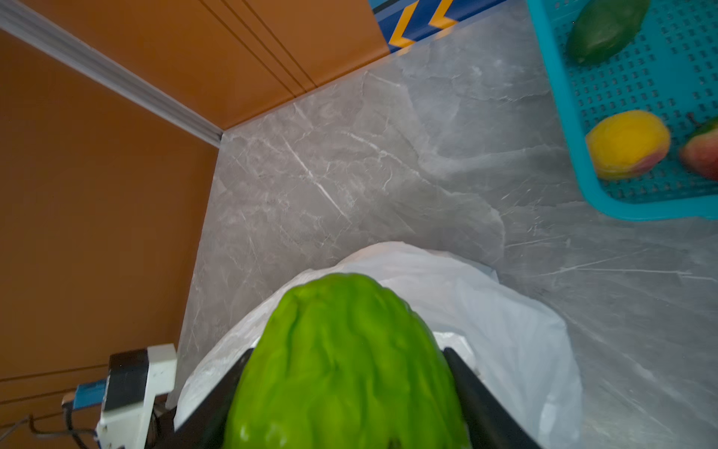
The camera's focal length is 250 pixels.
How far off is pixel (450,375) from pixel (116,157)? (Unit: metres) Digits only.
0.834
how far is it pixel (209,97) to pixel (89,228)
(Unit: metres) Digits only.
0.414
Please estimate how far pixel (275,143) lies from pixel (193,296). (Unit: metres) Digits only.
0.430
